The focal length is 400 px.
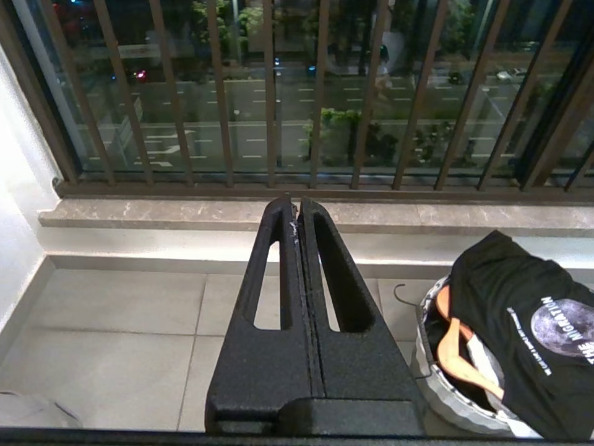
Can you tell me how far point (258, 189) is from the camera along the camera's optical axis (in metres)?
1.23

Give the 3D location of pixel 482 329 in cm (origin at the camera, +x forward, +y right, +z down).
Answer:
(90.2, 39.3, 22.7)

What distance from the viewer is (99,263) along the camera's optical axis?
1.37m

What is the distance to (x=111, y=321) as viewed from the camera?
4.139ft

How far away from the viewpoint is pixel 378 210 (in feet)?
4.12

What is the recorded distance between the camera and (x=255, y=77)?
101.2cm

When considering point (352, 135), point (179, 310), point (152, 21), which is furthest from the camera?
point (179, 310)

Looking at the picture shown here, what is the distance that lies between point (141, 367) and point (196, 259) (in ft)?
1.24

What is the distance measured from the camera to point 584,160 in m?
1.17

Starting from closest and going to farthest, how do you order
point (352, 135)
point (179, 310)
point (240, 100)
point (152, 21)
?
point (152, 21), point (240, 100), point (352, 135), point (179, 310)

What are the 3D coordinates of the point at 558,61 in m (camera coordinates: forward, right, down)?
(1.015, 0.612, -0.379)

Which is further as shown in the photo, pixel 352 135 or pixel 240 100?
pixel 352 135

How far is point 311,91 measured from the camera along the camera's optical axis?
1.05 meters

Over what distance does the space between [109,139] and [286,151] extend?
1.721ft

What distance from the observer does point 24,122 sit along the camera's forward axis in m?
1.07

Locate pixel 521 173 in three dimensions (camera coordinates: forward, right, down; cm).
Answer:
(124.0, 64.8, -14.3)

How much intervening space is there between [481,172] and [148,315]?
1.11 meters

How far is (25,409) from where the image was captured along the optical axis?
46.5cm

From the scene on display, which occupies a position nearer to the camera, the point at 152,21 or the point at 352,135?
the point at 152,21

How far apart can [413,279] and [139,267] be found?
37.05 inches

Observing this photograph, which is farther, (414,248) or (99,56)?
(414,248)

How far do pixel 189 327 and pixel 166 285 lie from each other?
0.19 m

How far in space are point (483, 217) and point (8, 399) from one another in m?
1.22
